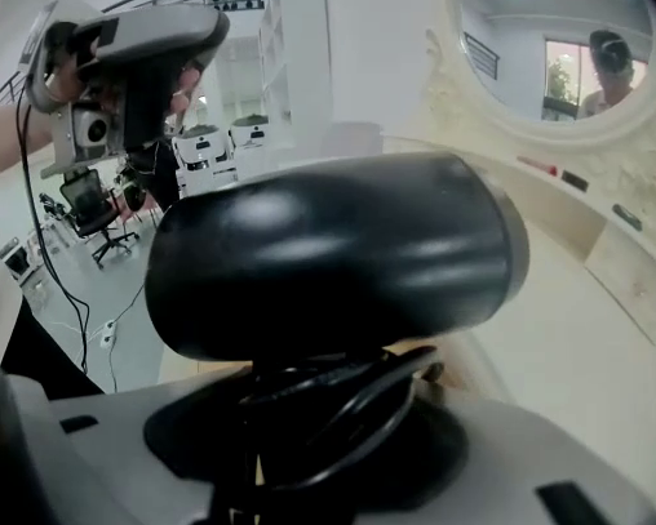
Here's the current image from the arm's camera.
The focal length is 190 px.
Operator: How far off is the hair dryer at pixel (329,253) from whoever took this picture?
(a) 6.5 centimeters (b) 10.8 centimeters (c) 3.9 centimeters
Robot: a
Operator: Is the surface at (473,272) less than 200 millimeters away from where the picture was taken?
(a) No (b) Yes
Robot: b
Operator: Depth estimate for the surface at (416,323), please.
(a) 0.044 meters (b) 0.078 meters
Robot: b
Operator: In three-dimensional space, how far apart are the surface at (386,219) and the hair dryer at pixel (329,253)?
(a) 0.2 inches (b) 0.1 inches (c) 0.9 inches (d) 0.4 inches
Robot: c
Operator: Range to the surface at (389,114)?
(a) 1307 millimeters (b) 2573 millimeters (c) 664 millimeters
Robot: c
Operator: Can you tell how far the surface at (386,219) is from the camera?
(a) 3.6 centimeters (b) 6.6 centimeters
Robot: b
